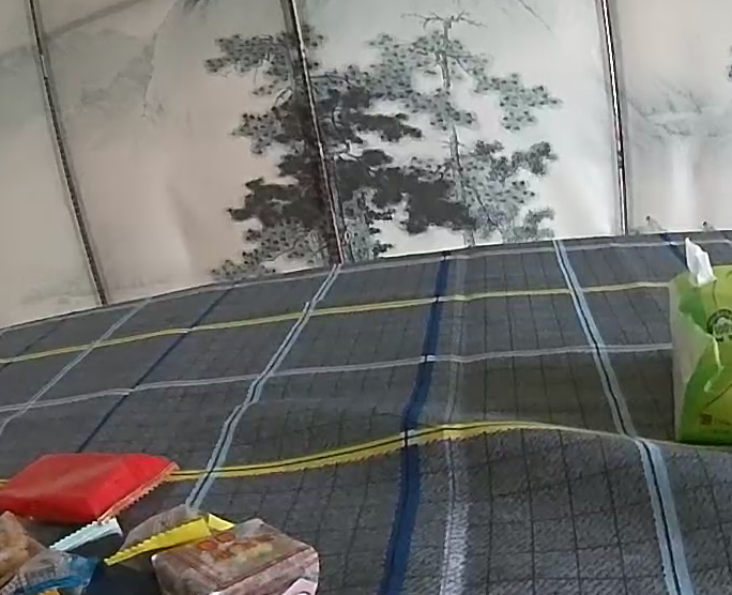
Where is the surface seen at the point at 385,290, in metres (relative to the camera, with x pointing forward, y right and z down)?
(0.549, 0.016, -0.006)

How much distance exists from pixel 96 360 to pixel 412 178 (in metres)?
0.668

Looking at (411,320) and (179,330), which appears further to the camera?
(179,330)

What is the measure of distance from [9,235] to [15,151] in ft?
0.562

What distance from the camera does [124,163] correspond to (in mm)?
1125

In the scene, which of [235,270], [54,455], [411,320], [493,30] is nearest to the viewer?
[54,455]

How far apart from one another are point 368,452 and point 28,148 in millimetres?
1117

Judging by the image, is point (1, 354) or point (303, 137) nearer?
point (1, 354)

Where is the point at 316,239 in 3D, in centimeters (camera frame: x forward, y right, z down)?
(111.3, -8.4, -10.0)

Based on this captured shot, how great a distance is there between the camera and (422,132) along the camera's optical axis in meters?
1.044

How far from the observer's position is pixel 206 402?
1.314ft

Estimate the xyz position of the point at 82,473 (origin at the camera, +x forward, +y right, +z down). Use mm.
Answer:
(313, -150, 86)

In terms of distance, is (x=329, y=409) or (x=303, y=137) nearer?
(x=329, y=409)

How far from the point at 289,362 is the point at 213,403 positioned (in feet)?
0.208

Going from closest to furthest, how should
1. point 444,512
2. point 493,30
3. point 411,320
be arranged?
point 444,512
point 411,320
point 493,30

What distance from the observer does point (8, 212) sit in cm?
116.8

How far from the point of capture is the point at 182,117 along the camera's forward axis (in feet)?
3.532

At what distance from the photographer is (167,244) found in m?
1.170

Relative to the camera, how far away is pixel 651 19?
96.0cm

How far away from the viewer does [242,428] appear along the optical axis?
355 mm

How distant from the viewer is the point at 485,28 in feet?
3.244

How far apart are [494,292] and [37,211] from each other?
1016 millimetres

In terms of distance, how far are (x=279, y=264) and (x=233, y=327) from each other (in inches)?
24.28
